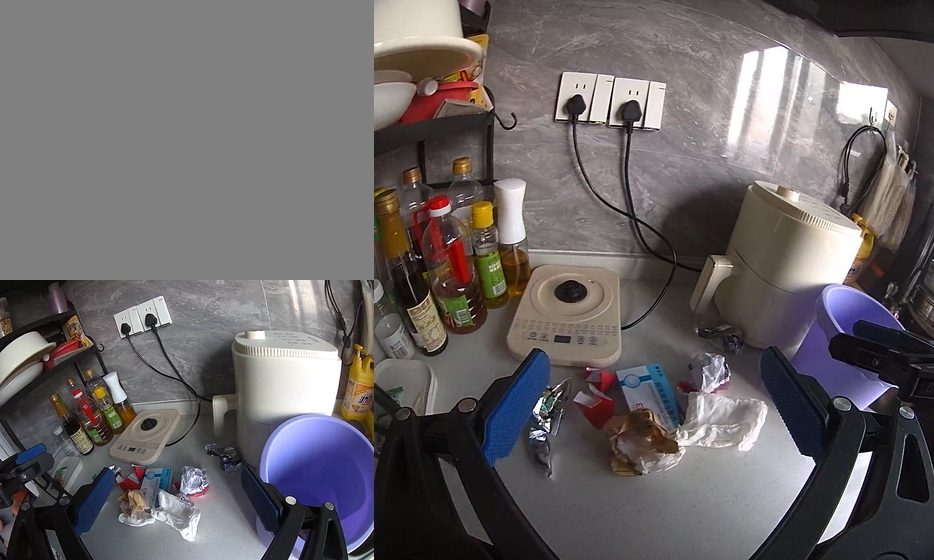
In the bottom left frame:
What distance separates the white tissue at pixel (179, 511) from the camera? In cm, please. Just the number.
24.5
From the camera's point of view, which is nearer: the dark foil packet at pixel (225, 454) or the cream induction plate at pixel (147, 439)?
dark foil packet
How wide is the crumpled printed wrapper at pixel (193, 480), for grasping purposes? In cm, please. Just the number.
5.4
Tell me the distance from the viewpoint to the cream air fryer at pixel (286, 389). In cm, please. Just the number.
18.1
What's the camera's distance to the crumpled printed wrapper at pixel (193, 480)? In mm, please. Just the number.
283
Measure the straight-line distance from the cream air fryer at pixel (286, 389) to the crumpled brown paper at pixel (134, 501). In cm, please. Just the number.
31.8
